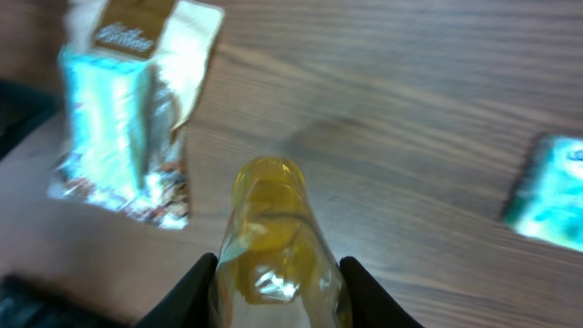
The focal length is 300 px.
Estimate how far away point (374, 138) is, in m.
0.253
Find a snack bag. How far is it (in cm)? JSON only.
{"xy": [134, 55], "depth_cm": 25.8}
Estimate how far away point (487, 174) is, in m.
0.237
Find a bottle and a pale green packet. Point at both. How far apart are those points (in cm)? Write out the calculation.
Bottle: at (278, 286), depth ~ 7.6 cm
Pale green packet: at (543, 217), depth ~ 21.0 cm
Offset in the image plane ~ 18.6 cm
Depth offset = 21.0 - 7.6 = 13.4 cm
Straight-line distance = sqrt(offset in the image plane**2 + depth offset**2) = sqrt(18.6**2 + 13.4**2) = 22.9 cm
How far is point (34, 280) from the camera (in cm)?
42.0
